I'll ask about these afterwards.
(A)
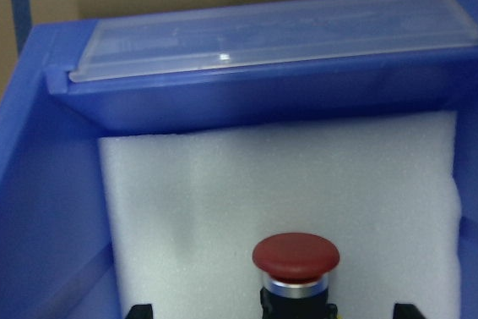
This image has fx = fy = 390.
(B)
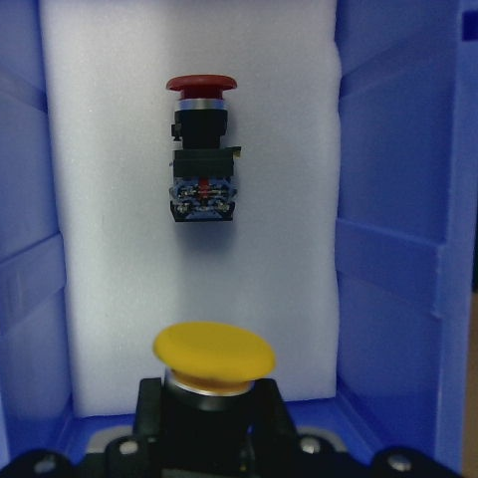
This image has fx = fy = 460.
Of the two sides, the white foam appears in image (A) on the right.
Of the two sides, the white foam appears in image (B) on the left.
